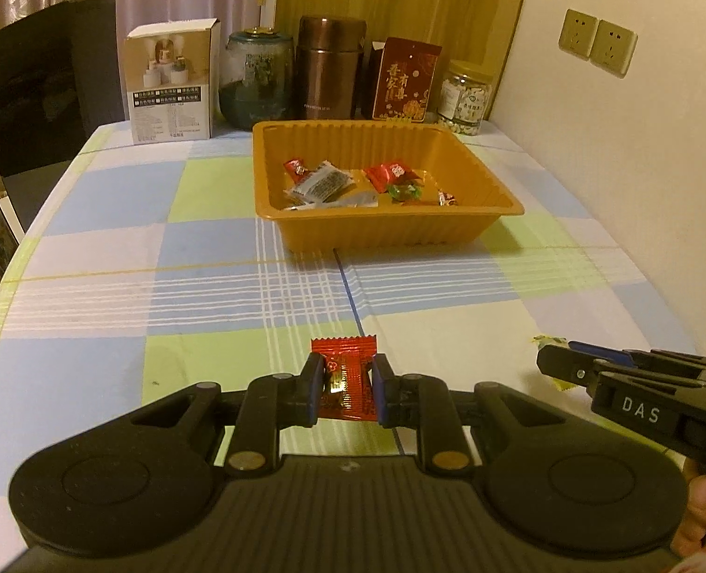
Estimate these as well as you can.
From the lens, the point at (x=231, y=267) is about 30.9 cm away.
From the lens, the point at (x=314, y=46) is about 44.5 cm away.
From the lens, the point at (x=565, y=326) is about 31.4 cm away.
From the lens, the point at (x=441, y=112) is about 61.2 cm away.
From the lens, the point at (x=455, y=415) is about 7.9 cm away.
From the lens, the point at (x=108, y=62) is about 55.6 cm away.
